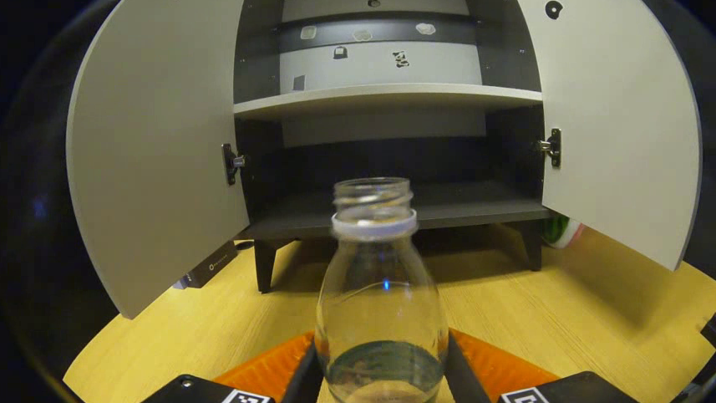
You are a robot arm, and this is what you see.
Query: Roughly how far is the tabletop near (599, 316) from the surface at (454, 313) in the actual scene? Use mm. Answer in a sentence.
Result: Taking depth into account, the tabletop near (599, 316) and the surface at (454, 313) are 223 millimeters apart.
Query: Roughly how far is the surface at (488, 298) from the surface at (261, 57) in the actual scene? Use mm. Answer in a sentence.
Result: Taking depth into account, the surface at (488, 298) and the surface at (261, 57) are 634 millimeters apart.
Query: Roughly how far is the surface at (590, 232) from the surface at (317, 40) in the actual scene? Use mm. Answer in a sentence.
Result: Taking depth into account, the surface at (590, 232) and the surface at (317, 40) are 842 millimeters apart.
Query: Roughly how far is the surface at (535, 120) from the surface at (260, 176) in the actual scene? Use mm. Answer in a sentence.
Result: Taking depth into account, the surface at (535, 120) and the surface at (260, 176) are 454 millimeters apart.
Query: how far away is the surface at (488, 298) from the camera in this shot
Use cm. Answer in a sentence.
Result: The z-distance from the camera to the surface at (488, 298) is 33 centimeters.
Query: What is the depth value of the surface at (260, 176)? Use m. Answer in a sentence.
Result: The surface at (260, 176) has a depth from the camera of 0.42 meters.
